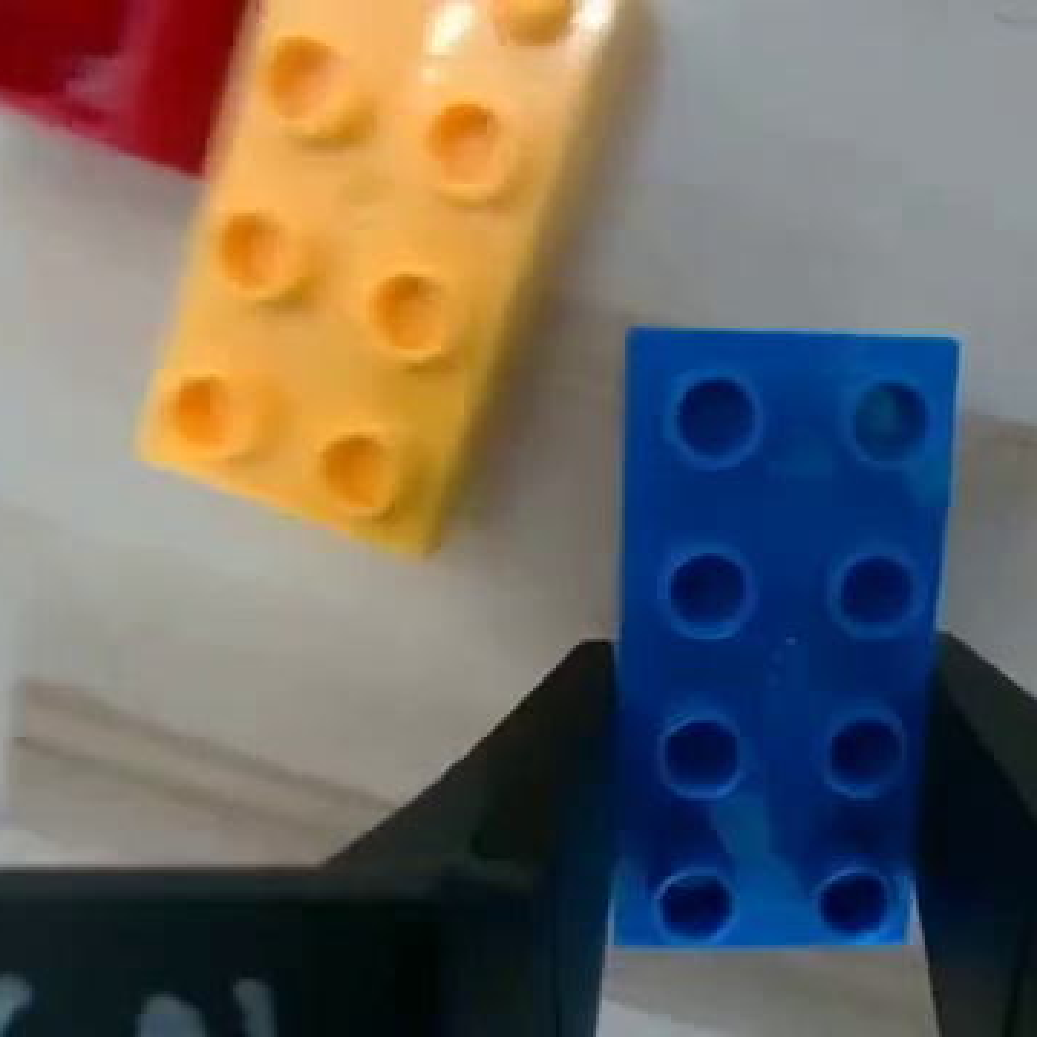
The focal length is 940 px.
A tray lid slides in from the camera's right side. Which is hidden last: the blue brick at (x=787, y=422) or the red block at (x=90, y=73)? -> the red block
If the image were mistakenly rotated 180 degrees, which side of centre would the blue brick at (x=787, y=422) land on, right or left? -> left
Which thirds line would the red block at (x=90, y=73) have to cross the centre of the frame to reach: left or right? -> right
